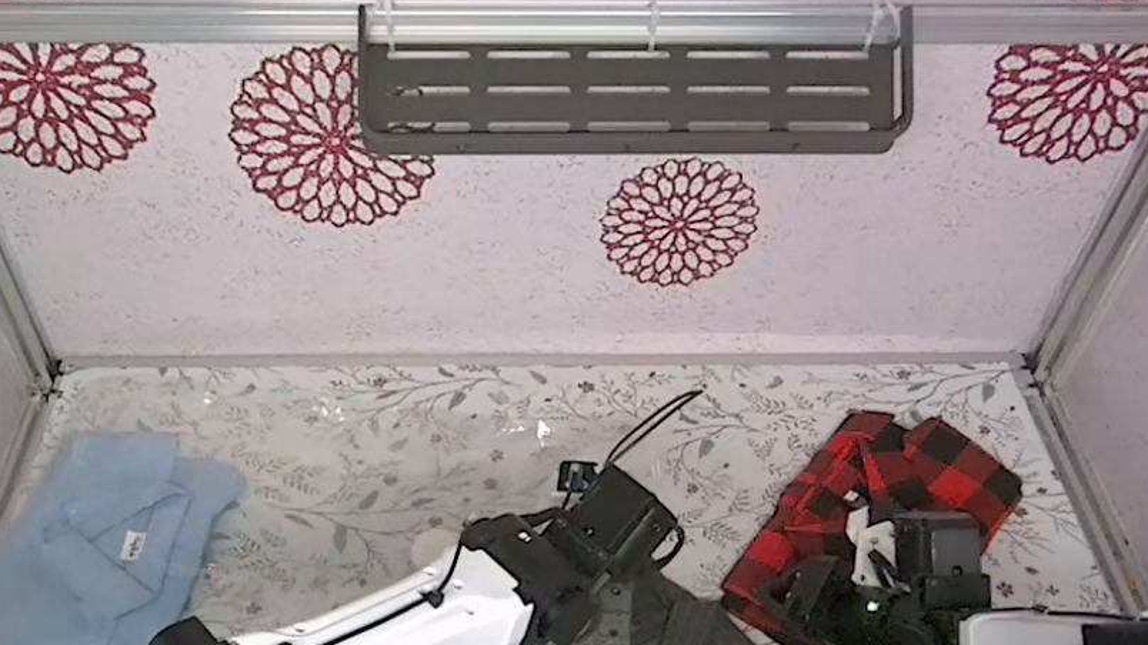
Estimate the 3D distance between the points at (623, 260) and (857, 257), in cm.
25.8
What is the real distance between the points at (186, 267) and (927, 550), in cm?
81.4
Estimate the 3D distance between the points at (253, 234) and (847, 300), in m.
0.676
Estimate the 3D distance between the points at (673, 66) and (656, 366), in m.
0.370
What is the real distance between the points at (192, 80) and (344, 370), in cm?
35.8
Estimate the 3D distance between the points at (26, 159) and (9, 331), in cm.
22.0
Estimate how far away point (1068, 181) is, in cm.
110.5
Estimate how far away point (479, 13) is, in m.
0.930
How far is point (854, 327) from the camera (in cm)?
125.9
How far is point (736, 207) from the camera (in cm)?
113.2
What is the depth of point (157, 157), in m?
1.067
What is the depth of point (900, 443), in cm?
111.3
